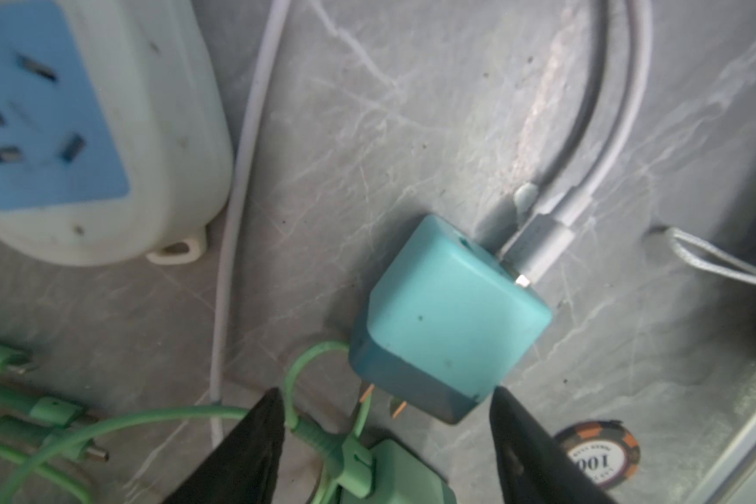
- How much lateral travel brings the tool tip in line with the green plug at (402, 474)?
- right: 0.4 cm
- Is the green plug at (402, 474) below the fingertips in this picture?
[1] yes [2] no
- [1]
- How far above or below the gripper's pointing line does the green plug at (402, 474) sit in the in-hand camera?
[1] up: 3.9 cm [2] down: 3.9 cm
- [2]
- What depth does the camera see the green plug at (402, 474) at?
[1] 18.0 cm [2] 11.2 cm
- [2]
